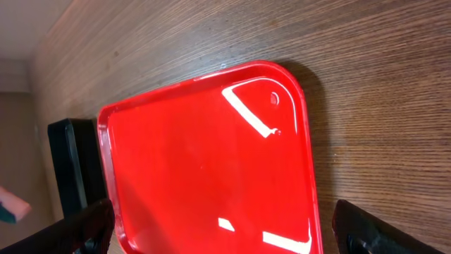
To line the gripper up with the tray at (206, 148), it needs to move 23 millimetres to the left.
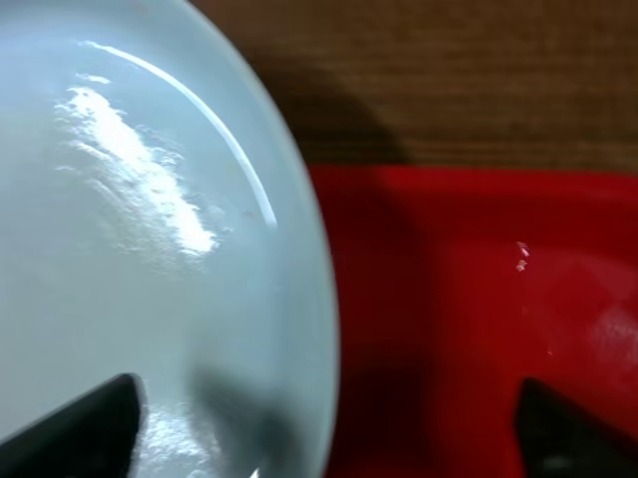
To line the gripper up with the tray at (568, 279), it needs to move 60 millimetres to the right.
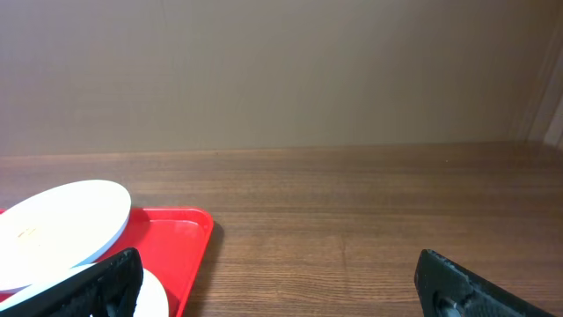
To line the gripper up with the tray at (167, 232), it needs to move 153 millimetres to the left.
